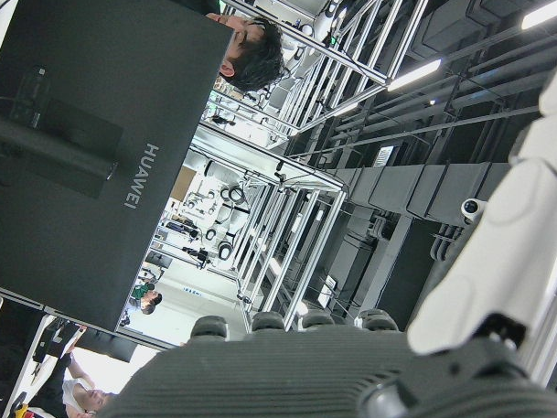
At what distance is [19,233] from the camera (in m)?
0.678

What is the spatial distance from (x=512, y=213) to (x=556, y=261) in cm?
1.6

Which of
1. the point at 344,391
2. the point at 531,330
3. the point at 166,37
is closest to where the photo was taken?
the point at 531,330

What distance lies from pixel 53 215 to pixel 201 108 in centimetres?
28.9

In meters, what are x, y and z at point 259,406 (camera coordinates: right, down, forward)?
(-0.005, 0.056, 0.119)

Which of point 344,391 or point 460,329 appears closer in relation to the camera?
point 460,329

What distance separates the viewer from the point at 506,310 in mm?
88

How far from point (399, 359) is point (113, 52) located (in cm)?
66.3

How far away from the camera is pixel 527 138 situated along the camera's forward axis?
13.0 cm

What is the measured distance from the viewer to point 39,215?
673 millimetres

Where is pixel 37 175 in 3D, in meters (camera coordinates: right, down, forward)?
(-0.375, -0.053, 0.664)

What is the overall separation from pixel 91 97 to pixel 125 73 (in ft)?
0.209

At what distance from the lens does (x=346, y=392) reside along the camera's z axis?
0.389 feet

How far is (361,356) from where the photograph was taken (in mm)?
130

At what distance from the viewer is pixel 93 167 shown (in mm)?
597

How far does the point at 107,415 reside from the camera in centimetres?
12.3

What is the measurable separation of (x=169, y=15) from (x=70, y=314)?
503 millimetres

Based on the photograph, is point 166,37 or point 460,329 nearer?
point 460,329

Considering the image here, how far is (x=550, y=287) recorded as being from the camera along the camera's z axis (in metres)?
0.094

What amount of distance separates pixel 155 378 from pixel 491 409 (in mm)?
95

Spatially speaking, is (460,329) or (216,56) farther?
(216,56)

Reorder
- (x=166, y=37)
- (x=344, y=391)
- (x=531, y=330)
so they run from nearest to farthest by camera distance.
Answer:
1. (x=531, y=330)
2. (x=344, y=391)
3. (x=166, y=37)

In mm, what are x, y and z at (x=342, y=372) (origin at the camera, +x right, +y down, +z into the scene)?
(20, 52, 134)
